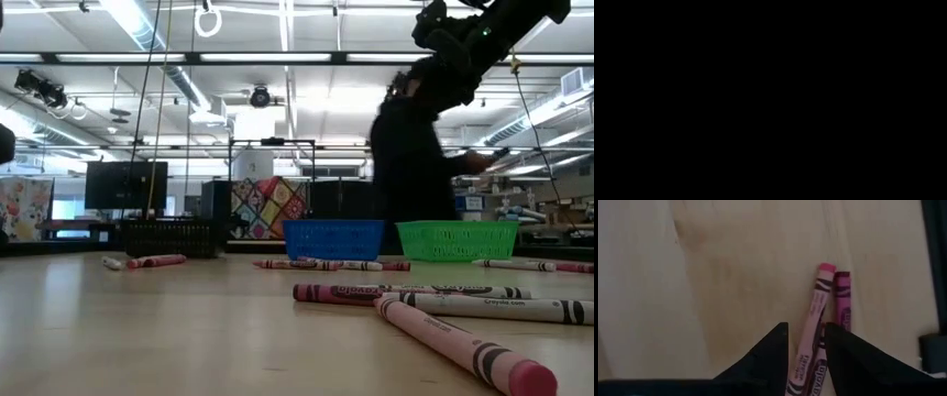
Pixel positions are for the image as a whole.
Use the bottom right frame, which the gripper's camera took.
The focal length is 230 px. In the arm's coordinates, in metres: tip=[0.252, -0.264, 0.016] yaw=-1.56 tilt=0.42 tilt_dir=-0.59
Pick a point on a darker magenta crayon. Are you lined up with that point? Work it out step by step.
Darker magenta crayon: pixel (843, 297)
Where the gripper would land: (796, 324)
Gap right in the picture ~ 0.026 m
Gap up in the picture ~ 0.016 m
Picture right, in the arm's axes = (cos(yaw), sin(yaw)) = (cos(-1.56), sin(-1.56)) = (0.011, -1.000)
Picture up, in the arm's axes = (-sin(yaw), cos(yaw)) = (1.000, 0.011)
Move = gap right * picture right + gap up * picture up = 0.026 * (0.011, -1.000) + 0.016 * (1.000, 0.011) = (0.016, -0.026) m
New position = tip + move = (0.252, -0.264) + (0.016, -0.026) = (0.268, -0.290) m
Distance to move = sqrt(0.016**2 + (-0.026)**2) = 0.031 m
Lined up (within 0.02 m)? 0.031 >= 0.02, so no
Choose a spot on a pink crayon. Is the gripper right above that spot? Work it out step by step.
Pink crayon: pixel (809, 347)
Where the gripper would land: (796, 324)
Gap right in the picture ~ 0.006 m
Gap up in the picture ~ -0.012 m
Picture right, in the arm's axes = (cos(yaw), sin(yaw)) = (cos(-1.56), sin(-1.56)) = (0.011, -1.000)
Picture up, in the arm's axes = (-sin(yaw), cos(yaw)) = (1.000, 0.011)
Move = gap right * picture right + gap up * picture up = 0.006 * (0.011, -1.000) + (-0.012) * (1.000, 0.011) = (-0.012, -0.006) m
New position = tip + move = (0.252, -0.264) + (-0.012, -0.006) = (0.240, -0.270) m
Distance to move = sqrt((-0.012)**2 + (-0.006)**2) = 0.013 m
Lined up (within 0.02 m)? 0.013 < 0.02, so yes
